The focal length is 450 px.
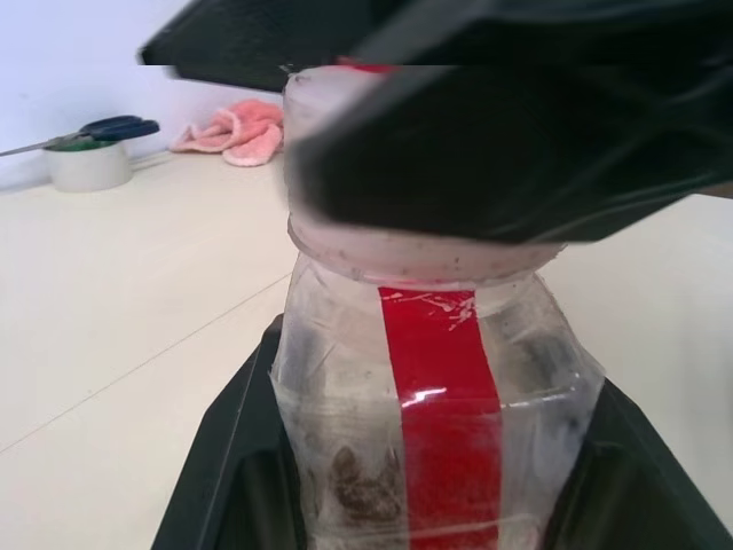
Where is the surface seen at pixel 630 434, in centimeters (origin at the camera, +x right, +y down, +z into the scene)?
(3.6, 2.1, 6.1)

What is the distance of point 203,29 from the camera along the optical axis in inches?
3.04

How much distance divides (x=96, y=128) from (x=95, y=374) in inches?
16.35

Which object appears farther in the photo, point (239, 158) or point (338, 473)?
point (239, 158)

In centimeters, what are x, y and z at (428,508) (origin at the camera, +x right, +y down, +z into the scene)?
(0.8, 3.1, 6.0)

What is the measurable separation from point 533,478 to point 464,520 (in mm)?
11

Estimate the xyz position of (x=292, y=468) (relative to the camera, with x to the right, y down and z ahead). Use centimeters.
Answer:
(-1.0, 2.6, 6.1)

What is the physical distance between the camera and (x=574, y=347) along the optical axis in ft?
0.22

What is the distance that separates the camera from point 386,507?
0.06 metres

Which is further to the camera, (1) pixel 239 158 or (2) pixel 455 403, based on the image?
(1) pixel 239 158

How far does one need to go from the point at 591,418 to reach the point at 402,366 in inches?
1.09

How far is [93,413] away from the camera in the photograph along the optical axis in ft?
0.75

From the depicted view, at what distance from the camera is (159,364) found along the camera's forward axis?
10.25 inches

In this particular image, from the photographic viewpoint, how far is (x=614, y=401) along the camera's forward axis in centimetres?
6.4

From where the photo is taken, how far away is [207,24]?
0.08 meters

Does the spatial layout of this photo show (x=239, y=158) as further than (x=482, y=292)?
Yes

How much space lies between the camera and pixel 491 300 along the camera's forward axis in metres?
0.06

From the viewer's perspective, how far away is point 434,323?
0.06 metres

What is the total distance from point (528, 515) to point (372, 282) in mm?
39

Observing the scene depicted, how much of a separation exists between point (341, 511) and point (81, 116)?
656 mm
